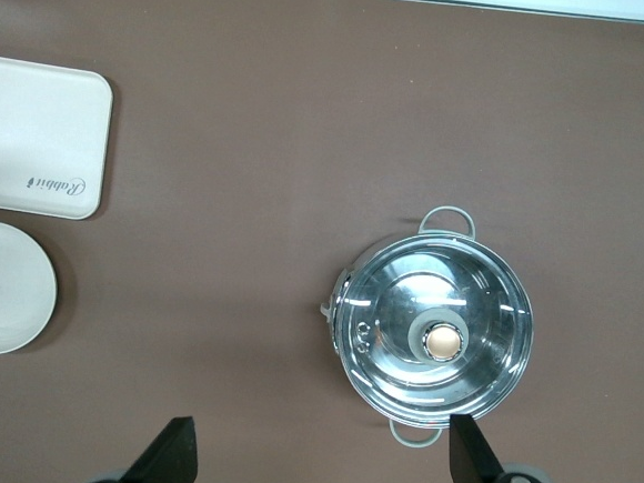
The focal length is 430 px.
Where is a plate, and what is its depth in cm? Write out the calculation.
Location: (16, 287)
Endpoints: (25, 233), (25, 345)
Size in pixels = 345 - 233 = 112 px
Actual size ~ 16.9 cm
Distance = focal length * actual size / size in pixels = 430 * 16.9 / 112 = 64.9 cm
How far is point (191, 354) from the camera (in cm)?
66.2
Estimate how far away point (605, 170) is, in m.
0.650
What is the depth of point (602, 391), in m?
0.668
